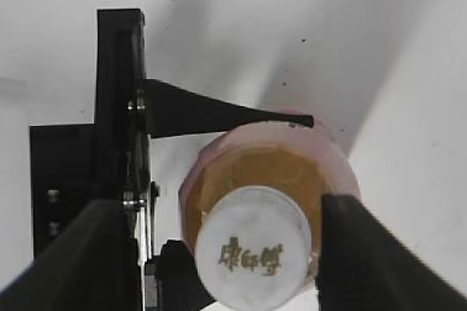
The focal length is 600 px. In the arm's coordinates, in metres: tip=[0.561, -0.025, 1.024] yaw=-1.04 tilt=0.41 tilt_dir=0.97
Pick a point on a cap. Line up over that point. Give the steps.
Cap: at (255, 267)
Spot straight below the gripper: (240, 212)
Offset right in the image ≈ 0.004 m
Offset up in the image ≈ -0.013 m
Image right, in the arm's axes = (cos(yaw), sin(yaw)) = (cos(-1.04), sin(-1.04)) = (0.506, -0.862)
Image up, in the arm's axes = (-sin(yaw), cos(yaw)) = (0.862, 0.506)
Move = offset right × image right + offset up × image up = 0.004 × (0.506, -0.862) + (-0.013) × (0.862, 0.506) = (-0.009, -0.010) m
Target = tip + move = (0.561, -0.025) + (-0.009, -0.010) = (0.552, -0.035) m
Length of the move = √((-0.009)² + (-0.010)²) = 0.013 m
Lined up already (within 0.02 m)? 0.013 < 0.02, so yes
